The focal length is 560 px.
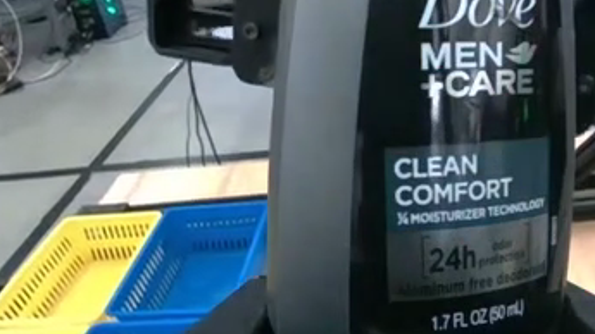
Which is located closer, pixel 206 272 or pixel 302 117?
pixel 302 117

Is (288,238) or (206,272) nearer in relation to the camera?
(288,238)

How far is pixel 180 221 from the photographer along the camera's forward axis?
577mm

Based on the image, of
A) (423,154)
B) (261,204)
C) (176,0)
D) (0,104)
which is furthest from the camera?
(0,104)

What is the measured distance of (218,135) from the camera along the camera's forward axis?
278.3cm

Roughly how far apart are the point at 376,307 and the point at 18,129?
3.582 meters

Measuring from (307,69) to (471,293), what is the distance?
1.49 inches

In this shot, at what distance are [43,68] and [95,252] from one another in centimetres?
401.2

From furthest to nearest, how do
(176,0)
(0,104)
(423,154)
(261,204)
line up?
(0,104), (261,204), (176,0), (423,154)

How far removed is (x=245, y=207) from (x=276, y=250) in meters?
0.483

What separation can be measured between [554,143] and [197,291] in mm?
495

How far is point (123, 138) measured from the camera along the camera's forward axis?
295.0cm

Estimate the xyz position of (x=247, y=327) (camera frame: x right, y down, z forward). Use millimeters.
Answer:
(-7, 23, 80)

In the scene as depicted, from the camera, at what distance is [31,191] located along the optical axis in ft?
8.635

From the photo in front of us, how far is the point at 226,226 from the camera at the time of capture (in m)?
0.570

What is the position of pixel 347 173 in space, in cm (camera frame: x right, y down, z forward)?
(0.7, 0.1, 7.4)

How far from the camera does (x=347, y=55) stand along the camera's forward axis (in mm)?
72

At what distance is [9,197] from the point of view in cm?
263.9

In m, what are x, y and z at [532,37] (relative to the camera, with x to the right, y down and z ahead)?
(0.031, -0.017, 0.072)

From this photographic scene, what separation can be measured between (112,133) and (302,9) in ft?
10.219

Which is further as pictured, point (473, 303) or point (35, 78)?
point (35, 78)

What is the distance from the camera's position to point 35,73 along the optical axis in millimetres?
4129

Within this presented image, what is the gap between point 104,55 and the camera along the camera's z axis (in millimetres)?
4235
